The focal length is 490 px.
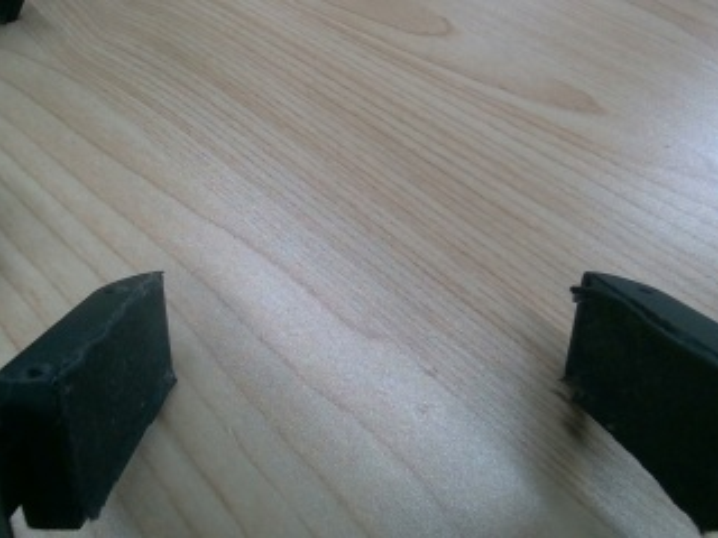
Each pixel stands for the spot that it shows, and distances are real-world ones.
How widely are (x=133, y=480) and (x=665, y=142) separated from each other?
15.2 centimetres

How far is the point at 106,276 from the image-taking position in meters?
0.108

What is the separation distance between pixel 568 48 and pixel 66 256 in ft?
0.506

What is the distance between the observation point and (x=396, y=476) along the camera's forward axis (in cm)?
9.2

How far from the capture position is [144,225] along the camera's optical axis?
0.115m

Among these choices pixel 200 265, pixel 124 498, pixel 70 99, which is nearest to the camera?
pixel 124 498

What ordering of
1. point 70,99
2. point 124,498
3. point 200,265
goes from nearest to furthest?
1. point 124,498
2. point 200,265
3. point 70,99

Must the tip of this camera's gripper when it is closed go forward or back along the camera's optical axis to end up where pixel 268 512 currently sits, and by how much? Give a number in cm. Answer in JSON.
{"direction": "back", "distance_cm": 2.5}

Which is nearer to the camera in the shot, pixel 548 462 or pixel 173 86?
pixel 548 462

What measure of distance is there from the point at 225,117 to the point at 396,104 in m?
0.048

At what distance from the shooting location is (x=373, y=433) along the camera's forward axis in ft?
0.312

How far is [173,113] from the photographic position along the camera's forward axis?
0.436 feet

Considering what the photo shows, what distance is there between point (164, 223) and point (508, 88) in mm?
103

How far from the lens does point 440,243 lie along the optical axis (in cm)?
11.7

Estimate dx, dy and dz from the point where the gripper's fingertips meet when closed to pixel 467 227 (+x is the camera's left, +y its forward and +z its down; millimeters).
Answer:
(-24, 7, -16)

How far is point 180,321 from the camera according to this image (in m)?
0.104

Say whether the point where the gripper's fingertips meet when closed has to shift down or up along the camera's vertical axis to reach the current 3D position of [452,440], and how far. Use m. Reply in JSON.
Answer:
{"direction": "down", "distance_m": 0.027}

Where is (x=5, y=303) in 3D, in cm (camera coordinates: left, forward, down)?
(7.9, 10.3, 0.8)

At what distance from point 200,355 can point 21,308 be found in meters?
0.043

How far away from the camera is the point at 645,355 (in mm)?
71

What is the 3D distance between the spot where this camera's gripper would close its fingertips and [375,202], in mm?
25

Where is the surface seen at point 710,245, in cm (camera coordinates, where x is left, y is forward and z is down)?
(-8.3, 12.0, -0.6)

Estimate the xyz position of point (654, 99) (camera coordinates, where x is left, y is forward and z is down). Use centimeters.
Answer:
(-8.4, 14.4, -4.8)

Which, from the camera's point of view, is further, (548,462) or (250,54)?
(250,54)

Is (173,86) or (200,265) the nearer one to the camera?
(200,265)

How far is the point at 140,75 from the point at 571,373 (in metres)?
0.138

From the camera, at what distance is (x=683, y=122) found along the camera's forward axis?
0.140 m
